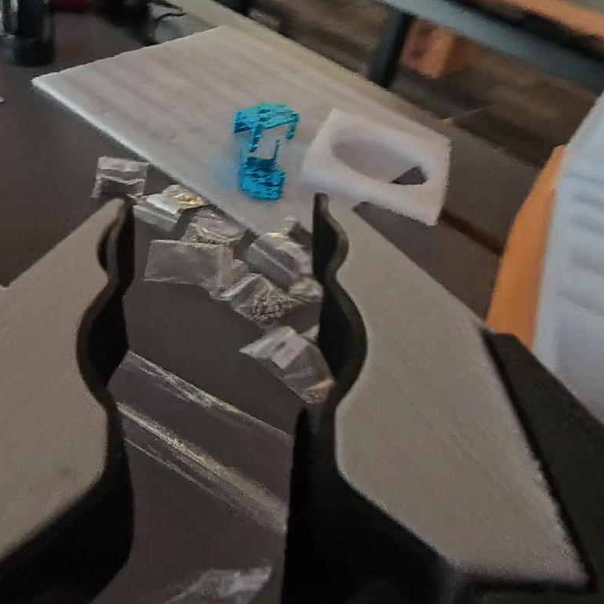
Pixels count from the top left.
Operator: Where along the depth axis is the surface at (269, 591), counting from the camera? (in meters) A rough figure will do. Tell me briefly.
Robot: 0.29 metres, roughly.
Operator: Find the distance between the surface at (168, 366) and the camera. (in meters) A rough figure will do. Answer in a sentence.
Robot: I'd estimate 0.37 metres.
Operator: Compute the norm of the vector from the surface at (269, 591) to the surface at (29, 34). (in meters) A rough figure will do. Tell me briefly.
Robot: Close to 0.53 metres.
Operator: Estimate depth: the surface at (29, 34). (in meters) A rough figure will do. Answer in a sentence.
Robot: I'd estimate 0.56 metres.
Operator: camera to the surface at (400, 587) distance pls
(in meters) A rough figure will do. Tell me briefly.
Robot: Roughly 0.07 metres.
